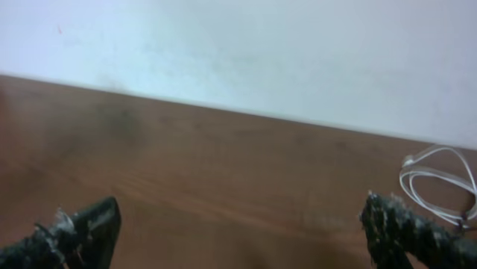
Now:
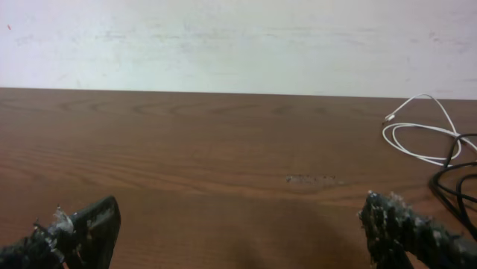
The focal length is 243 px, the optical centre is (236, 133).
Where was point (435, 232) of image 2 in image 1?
on the gripper
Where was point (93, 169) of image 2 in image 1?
[121, 178]
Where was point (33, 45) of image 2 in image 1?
[78, 47]
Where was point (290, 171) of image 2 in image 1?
[304, 208]
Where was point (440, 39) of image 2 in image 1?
[471, 92]
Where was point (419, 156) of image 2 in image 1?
[434, 211]
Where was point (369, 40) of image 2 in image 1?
[397, 83]
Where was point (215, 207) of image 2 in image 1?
[230, 235]
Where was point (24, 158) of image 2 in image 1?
[61, 156]
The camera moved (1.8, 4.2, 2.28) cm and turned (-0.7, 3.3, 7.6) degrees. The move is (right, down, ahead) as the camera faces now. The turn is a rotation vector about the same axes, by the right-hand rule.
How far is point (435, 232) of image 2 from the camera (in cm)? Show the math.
Match in image 1: it moves with the camera, so can't triangulate
Depth by eye ≈ 6.6 cm
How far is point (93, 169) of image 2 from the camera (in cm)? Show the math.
Match in image 1: (121, 178)
Lens distortion: small
Without the rotation = (121, 178) rotated by (0.7, -3.3, -7.6) degrees = (111, 192)
Parallax in y = 192 - 169 = 23 px
Pixels from centre = 192 - 133 = 59 px
Depth = (focal length · move down - pixels from centre · move ahead) / parallax = (243 · 4.2 - 59 · 2.28) / 23 = (1020.6 - 134.52) / 23 = 886.08 / 23 = 38.5 cm
